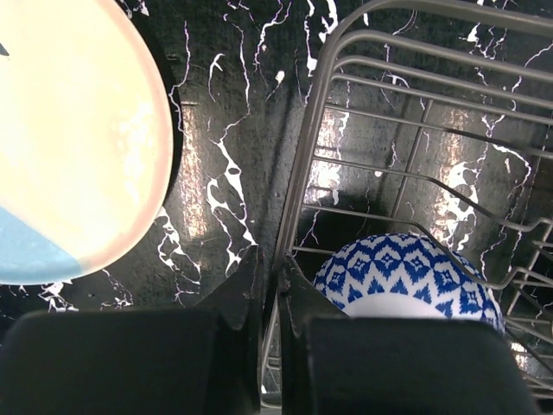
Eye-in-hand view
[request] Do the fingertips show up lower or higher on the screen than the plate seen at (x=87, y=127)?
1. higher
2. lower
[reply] 2
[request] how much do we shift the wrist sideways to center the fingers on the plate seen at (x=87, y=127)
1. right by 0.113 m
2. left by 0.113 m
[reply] 2
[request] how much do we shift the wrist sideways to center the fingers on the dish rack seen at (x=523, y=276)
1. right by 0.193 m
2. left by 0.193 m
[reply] 1
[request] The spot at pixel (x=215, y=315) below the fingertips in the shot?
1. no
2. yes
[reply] 2
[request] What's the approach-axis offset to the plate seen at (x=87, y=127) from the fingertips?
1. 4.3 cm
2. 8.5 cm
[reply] 2
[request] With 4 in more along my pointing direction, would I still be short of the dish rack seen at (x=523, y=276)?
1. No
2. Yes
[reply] 1
